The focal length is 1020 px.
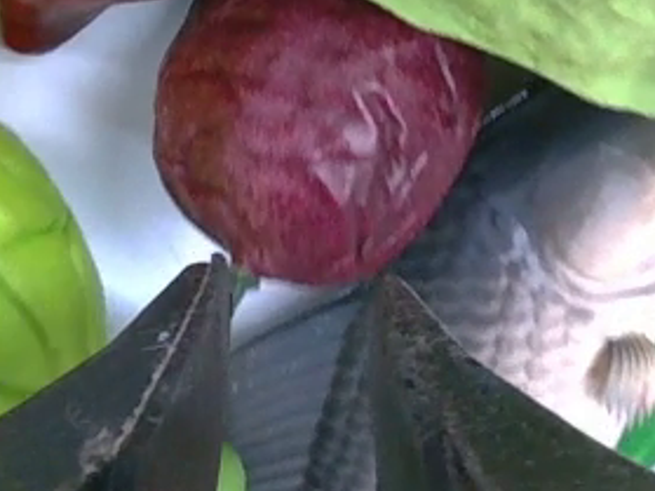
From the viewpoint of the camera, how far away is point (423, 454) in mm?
86

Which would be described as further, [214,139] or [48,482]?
[214,139]

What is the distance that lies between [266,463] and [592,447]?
130 millimetres

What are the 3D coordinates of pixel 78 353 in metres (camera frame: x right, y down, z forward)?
(-0.039, 0.017, 0.161)

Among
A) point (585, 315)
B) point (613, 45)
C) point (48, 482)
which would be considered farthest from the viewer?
point (585, 315)

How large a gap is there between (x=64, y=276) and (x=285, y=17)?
0.054m

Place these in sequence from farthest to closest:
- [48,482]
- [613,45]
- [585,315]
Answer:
[585,315] → [613,45] → [48,482]

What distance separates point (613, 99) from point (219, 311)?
6.8 cm

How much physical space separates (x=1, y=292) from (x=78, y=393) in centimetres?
5.8

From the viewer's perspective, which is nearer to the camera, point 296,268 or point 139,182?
point 296,268

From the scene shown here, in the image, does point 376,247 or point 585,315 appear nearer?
point 376,247

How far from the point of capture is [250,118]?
0.488 feet

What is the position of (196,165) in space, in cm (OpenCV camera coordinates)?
(-2.0, -1.2, 15.4)

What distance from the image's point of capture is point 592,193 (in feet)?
0.590

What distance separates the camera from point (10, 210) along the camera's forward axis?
0.154 m

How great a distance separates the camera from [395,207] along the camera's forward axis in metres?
0.158

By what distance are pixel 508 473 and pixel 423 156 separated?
0.278ft

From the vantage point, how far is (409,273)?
0.188 meters

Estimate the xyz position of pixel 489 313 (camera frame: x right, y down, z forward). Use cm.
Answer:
(2.9, 1.2, 18.4)

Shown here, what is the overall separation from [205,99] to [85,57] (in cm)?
5.5

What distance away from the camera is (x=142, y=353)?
0.109 metres

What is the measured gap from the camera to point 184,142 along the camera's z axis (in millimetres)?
155

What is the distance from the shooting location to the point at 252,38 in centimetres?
15.0
